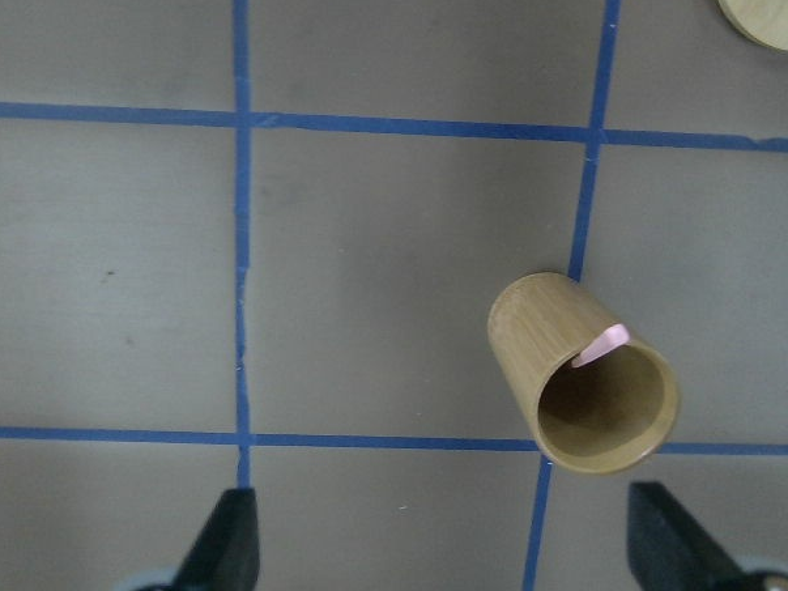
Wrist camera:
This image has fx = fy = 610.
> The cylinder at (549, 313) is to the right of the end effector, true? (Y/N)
Y
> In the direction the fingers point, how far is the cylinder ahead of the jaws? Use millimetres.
Roughly 197 mm.
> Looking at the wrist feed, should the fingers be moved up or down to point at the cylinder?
Needs to go up.
